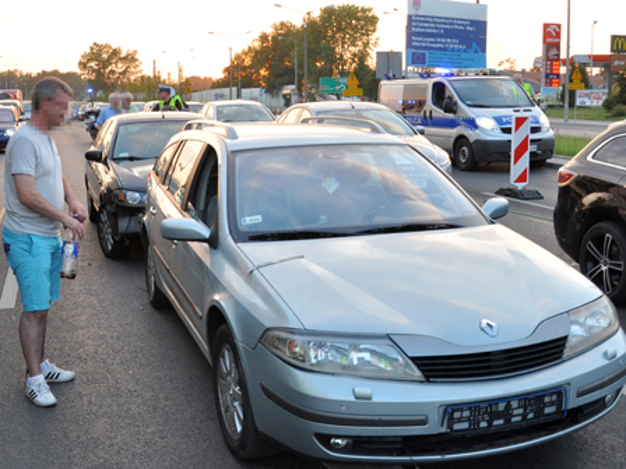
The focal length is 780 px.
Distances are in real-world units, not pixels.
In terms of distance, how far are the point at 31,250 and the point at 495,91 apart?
14386 millimetres

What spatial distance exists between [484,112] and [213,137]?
12615mm

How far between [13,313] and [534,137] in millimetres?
12448

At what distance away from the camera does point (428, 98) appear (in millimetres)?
18413

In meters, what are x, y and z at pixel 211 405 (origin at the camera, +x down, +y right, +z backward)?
(0.96, -0.57, -4.41)

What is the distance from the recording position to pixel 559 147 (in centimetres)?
2047

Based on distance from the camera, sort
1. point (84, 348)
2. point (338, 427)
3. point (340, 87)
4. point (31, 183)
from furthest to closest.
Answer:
1. point (340, 87)
2. point (84, 348)
3. point (31, 183)
4. point (338, 427)

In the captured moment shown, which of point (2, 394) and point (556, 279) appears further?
point (2, 394)

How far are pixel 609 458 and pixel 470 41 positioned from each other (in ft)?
124

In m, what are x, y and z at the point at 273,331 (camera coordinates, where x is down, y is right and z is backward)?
(0.40, -0.16, -3.19)

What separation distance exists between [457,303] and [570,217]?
12.1ft

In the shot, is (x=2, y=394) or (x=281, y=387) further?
(x=2, y=394)

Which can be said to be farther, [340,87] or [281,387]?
[340,87]

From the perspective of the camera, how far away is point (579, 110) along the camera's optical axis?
2659 inches

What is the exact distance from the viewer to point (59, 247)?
4.74m

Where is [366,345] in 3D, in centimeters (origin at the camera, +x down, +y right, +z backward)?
(43, 21, -304)

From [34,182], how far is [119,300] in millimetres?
2528

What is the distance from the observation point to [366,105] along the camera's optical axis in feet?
46.7

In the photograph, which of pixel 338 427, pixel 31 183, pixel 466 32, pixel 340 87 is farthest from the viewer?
pixel 340 87

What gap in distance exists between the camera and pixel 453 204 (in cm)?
448

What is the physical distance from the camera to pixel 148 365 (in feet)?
16.9

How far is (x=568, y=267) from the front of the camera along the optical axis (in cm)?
383

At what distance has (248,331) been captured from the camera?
132 inches
